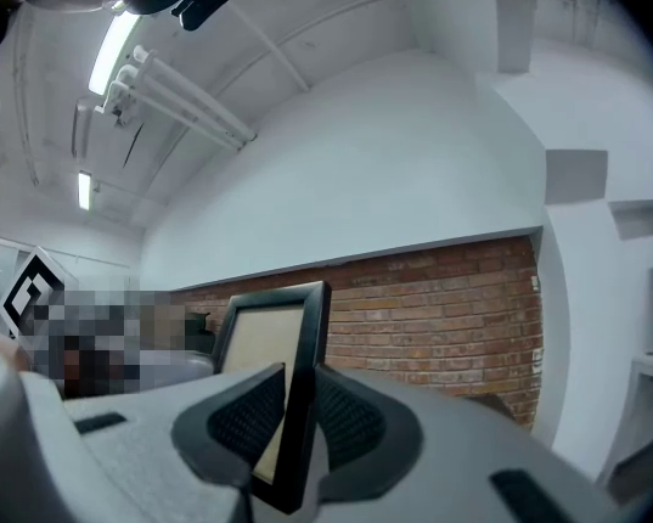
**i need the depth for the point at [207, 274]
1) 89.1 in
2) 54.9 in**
2) 54.9 in

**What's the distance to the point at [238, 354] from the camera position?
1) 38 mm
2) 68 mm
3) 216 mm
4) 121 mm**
4) 121 mm

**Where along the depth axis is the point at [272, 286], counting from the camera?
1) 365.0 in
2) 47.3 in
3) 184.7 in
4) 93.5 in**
2) 47.3 in

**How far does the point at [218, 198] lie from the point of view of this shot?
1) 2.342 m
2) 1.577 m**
2) 1.577 m

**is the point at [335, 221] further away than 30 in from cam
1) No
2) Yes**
2) Yes

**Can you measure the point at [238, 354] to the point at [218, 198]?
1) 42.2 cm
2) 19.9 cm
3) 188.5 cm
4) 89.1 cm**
3) 188.5 cm

